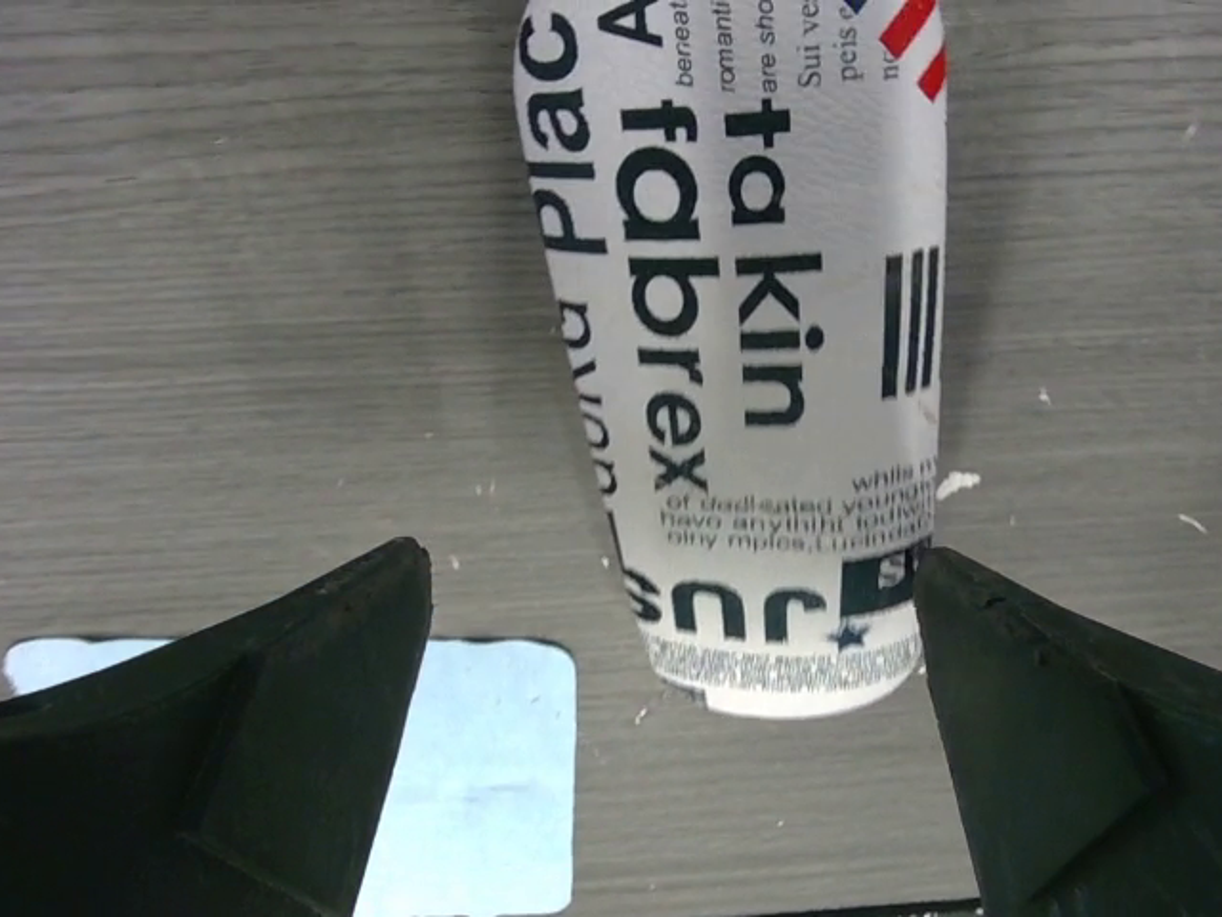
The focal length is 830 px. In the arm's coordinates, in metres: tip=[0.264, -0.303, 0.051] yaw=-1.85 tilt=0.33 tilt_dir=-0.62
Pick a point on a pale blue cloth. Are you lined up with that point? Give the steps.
Pale blue cloth: at (472, 841)
Where the gripper would land: (669, 562)
Error right in the picture ≈ -0.059 m
Error up in the picture ≈ -0.142 m
Picture right, in the arm's axes = (cos(yaw), sin(yaw)) = (cos(-1.85), sin(-1.85)) = (-0.276, -0.961)
Picture up, in the arm's axes = (-sin(yaw), cos(yaw)) = (0.961, -0.276)
Move = error right × picture right + error up × picture up = -0.059 × (-0.276, -0.961) + (-0.142) × (0.961, -0.276) = (-0.120, 0.096) m
Goal = tip + move = (0.264, -0.303) + (-0.120, 0.096) = (0.144, -0.207) m
Length of the move = √((-0.120)² + 0.096²) = 0.154 m
Lined up (within 0.02 m)? 0.154 ≥ 0.02, so no
